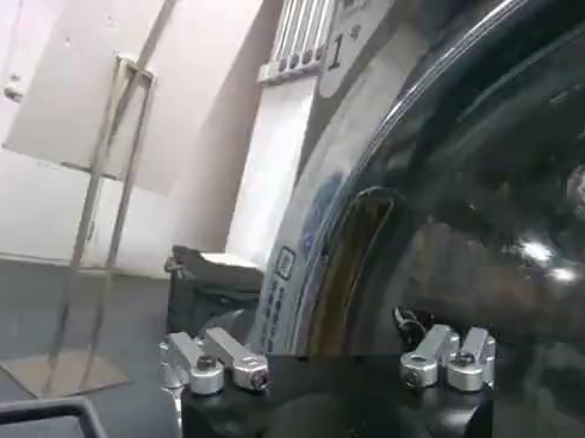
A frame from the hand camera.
Query: Using depth, how far is pixel (505, 180) from the door located at (516, 179) in millimeters? A rough figure will do. Return JSON.
Result: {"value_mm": 6}
Query: Using depth, how far is pixel (561, 281) from pixel (38, 357) in millimeters? A rough figure will do. Return JSON.
Result: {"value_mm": 1598}
Query: Using depth, how far is pixel (318, 224) from pixel (203, 49) in millimeters? A rough figure will do. Return JSON.
Result: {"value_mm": 1349}
